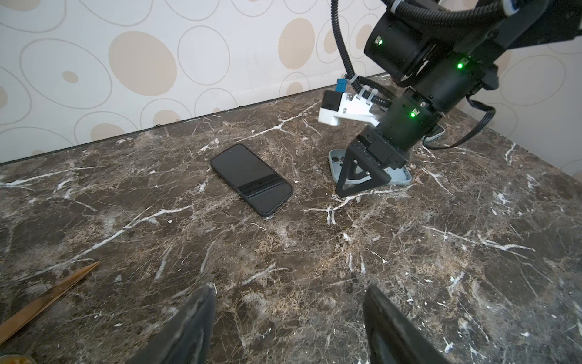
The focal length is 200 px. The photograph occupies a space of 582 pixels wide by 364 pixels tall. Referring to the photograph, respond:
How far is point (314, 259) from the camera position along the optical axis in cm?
28.4

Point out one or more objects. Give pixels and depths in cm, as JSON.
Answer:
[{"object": "thin tan stick", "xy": [47, 299], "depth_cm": 23.0}]

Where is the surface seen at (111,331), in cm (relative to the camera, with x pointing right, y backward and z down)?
(-19.1, -22.0, 15.1)

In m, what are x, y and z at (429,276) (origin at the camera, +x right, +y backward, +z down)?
(0.195, -0.282, 0.122)

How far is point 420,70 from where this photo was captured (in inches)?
9.55

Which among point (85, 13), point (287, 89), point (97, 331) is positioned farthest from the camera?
point (287, 89)

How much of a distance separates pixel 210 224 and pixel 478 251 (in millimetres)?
409

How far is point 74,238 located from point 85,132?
0.748 ft

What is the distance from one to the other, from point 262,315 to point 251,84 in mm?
464

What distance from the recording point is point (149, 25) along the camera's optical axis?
348 mm

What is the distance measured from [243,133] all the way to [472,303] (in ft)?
1.466

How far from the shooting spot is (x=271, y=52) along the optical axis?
48.2 centimetres

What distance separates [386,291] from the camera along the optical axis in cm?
26.5

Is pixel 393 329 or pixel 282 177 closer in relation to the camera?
pixel 393 329

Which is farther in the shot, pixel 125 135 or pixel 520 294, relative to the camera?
pixel 125 135

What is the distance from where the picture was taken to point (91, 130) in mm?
400

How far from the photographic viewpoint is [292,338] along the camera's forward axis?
0.228 meters

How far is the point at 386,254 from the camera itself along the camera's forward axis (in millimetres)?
296
